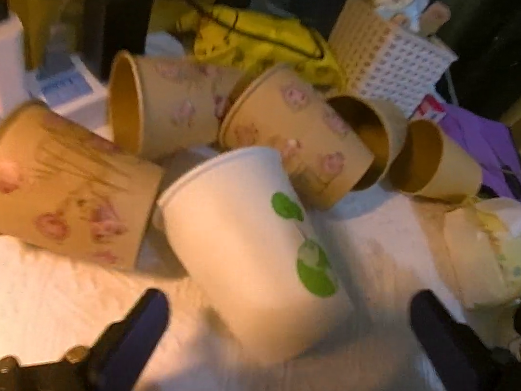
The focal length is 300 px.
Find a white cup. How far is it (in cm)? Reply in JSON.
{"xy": [234, 219], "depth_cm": 11.5}
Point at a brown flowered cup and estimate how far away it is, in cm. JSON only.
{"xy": [57, 187], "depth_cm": 8.7}
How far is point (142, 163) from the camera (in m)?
0.12
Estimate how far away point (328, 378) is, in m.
0.14
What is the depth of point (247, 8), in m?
0.23
